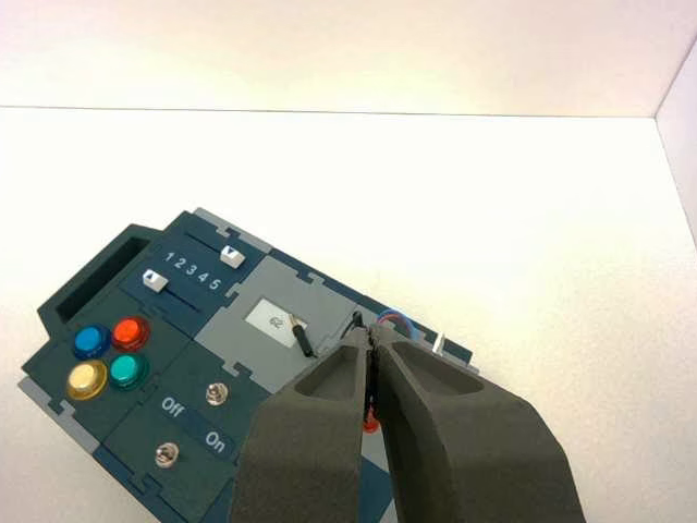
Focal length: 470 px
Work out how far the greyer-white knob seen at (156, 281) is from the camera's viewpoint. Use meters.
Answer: 0.403
